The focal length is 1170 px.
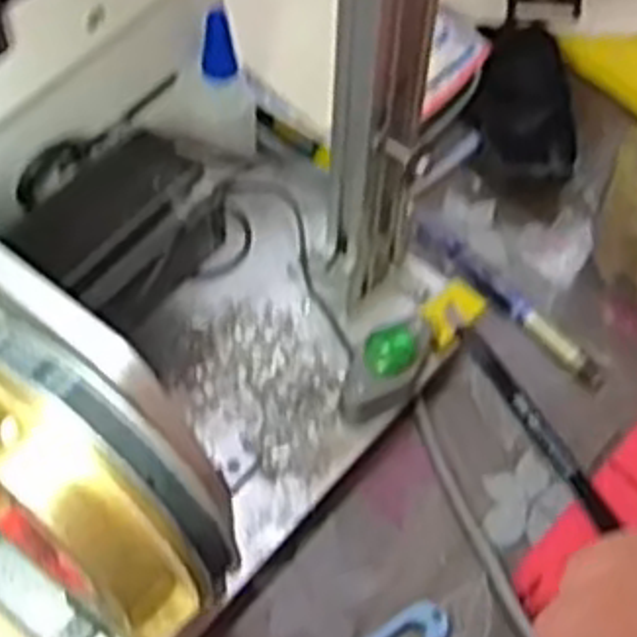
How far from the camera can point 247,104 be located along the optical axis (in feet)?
1.971

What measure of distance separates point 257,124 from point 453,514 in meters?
0.234

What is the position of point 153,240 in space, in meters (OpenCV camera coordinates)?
(-0.069, -0.033, 0.492)

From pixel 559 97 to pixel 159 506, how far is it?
0.404 m

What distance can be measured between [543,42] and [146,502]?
43.6 centimetres

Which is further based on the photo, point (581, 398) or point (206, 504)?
point (581, 398)

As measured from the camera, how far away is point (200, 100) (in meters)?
0.578

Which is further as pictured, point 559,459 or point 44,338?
point 559,459

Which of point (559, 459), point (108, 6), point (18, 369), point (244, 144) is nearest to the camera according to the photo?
point (18, 369)

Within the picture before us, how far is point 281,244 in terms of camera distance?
60.9 cm

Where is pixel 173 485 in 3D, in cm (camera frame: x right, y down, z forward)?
(-4.5, 5.1, 36.3)

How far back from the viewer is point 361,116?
47.4 cm

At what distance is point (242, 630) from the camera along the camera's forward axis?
20.85 inches

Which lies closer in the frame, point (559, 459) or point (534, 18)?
point (559, 459)

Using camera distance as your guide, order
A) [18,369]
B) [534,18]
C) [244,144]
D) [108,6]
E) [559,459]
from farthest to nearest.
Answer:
1. [534,18]
2. [244,144]
3. [559,459]
4. [108,6]
5. [18,369]

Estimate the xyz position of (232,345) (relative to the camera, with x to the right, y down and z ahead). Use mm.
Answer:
(-42, 14, 579)

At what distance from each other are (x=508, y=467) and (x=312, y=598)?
0.380 ft

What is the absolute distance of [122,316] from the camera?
48.0 cm

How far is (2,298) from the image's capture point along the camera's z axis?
37.6 centimetres

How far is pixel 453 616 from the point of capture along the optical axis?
533 mm

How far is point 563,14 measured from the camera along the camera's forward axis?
687 mm

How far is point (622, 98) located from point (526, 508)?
10.24 inches

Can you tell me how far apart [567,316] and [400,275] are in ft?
0.309
